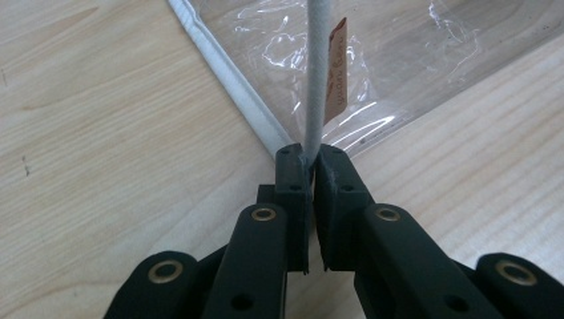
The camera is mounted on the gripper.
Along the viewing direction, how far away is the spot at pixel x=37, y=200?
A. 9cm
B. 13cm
B.
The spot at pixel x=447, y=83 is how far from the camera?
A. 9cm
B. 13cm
B.
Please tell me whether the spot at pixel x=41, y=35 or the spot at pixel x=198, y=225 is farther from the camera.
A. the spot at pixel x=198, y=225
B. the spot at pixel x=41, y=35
B.
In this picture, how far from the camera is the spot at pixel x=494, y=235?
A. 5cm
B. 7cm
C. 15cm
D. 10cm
D.
